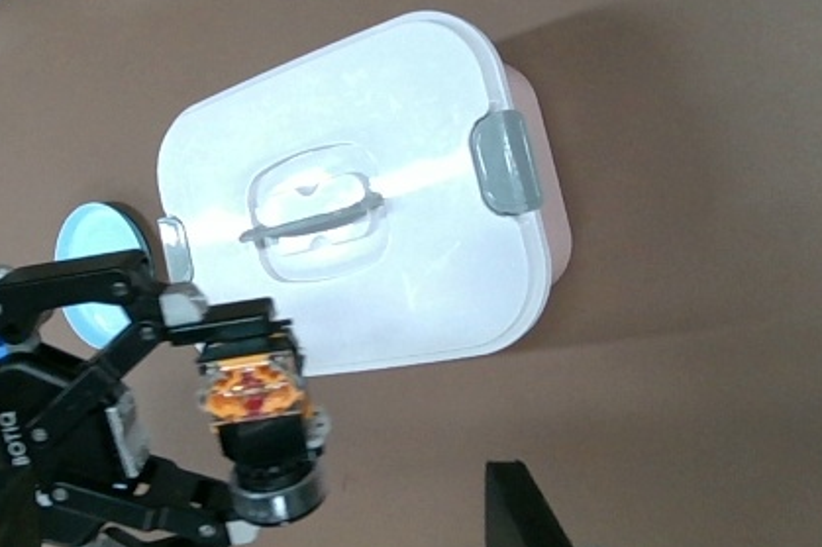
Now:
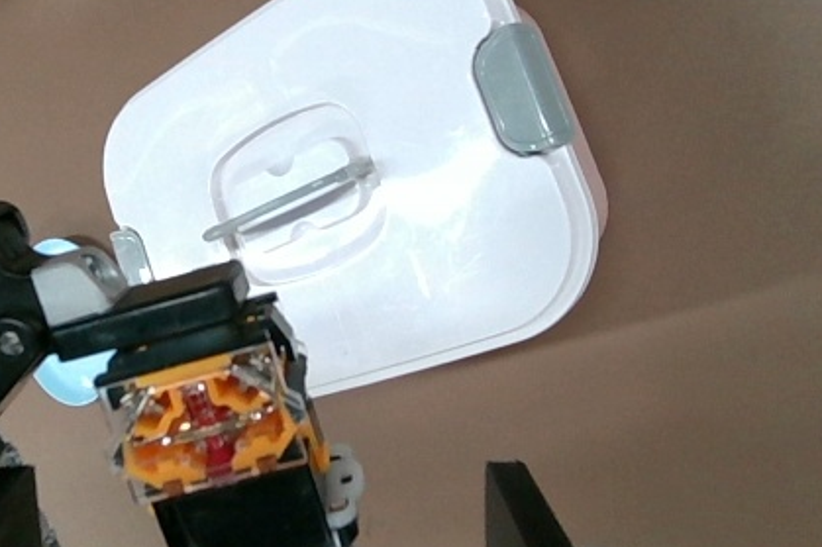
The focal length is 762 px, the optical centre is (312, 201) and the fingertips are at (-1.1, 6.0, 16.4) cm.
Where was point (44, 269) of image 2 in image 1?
[166, 294]
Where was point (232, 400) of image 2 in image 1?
[264, 377]
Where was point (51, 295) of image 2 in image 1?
[169, 309]
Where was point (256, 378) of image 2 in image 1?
[279, 367]
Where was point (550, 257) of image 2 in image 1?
[511, 295]
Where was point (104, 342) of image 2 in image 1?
[197, 338]
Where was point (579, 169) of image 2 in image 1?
[542, 229]
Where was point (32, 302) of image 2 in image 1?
[158, 312]
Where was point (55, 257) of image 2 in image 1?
[171, 286]
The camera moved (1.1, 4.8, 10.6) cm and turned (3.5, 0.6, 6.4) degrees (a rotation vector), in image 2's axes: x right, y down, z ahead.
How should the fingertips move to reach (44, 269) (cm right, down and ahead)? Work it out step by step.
Same point in image 1: (166, 294)
Lens distortion: small
With the camera's turn undone = (166, 294) rotated by (-3.5, -0.6, -6.4) degrees = (170, 358)
Disparity in x = 170 - 44 = 126 px
Pixels from centre = 170 - 312 = -142 px
Depth = (focal length × move right - pixels from centre × move ahead) / disparity = (762 × 1.1 - (-142) × 10.6) / 126 = (838.2 - (-1505.2)) / 126 = 2343.4 / 126 = 18.6 cm
Right of the camera = (x - centre x) × depth / focal length = (44 - 312) × 18.6 / 762 = -6.5 cm
Down from the camera = (y - centre y) × depth / focal length = (269 - 201) × 18.6 / 762 = 1.7 cm
Offset = (right, down, depth) - fingertips = (-6.5, 1.7, 18.6) - (-1.1, 6.0, 16.4) = (-5.4, -4.3, 2.2) cm
Between the fingers? no
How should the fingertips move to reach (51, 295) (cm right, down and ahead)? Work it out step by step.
Same point in image 1: (169, 309)
Lens distortion: small
With the camera's turn undone = (169, 309) rotated by (-3.5, -0.6, -6.4) degrees = (175, 373)
Disparity in x = 175 - 51 = 124 px
Pixels from centre = 175 - 312 = -137 px
Depth = (focal length × move right - pixels from centre × move ahead) / disparity = (762 × 1.1 - (-137) × 10.6) / 124 = (838.2 - (-1452.2)) / 124 = 2290.4 / 124 = 18.5 cm
Right of the camera = (x - centre x) × depth / focal length = (51 - 312) × 18.5 / 762 = -6.3 cm
Down from the camera = (y - centre y) × depth / focal length = (295 - 201) × 18.5 / 762 = 2.3 cm
Offset = (right, down, depth) - fingertips = (-6.3, 2.3, 18.5) - (-1.1, 6.0, 16.4) = (-5.2, -3.7, 2.1) cm
Between the fingers? no
